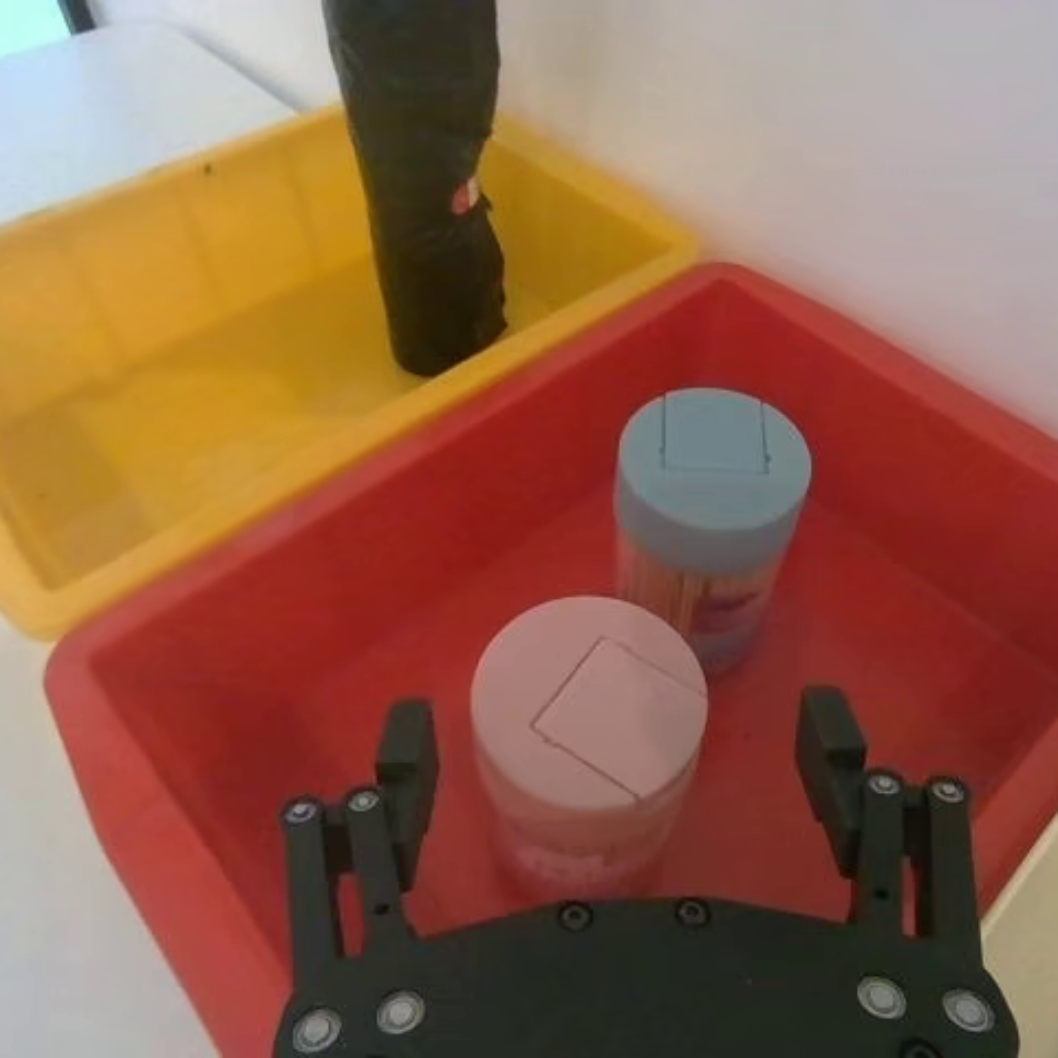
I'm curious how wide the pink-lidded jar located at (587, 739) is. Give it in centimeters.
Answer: 4.6 centimeters
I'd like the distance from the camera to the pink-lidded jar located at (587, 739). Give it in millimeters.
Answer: 173 millimeters
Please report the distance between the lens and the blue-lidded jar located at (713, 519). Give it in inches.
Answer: 8.3 inches
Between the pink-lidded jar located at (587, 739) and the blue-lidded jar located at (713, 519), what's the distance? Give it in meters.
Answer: 0.065 meters
